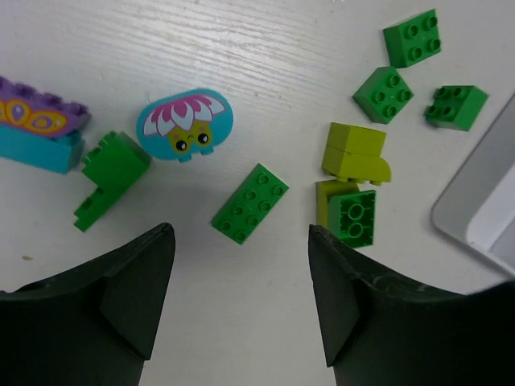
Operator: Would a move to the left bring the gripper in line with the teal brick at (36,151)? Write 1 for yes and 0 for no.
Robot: 1
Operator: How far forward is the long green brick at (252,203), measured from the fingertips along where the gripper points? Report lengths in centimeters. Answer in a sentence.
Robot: It's 7.6 cm.
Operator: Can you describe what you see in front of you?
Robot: Toy building bricks are scattered over a pale tabletop, most of them green, with some yellow-green, blue and purple ones. A flat blue piece with a flower and a smiling face lies among them, and part of a white container shows at the right. My two dark gripper fingers are at the bottom of the view.
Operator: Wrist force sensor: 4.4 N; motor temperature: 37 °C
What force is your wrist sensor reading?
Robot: 4.4 N
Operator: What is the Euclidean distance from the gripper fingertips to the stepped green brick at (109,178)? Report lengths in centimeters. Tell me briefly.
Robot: 10.7 cm in a straight line.
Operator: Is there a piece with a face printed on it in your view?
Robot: Yes, there is.
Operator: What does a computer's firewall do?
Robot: It filters network traffic.
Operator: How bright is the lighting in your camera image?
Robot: Rather dim.
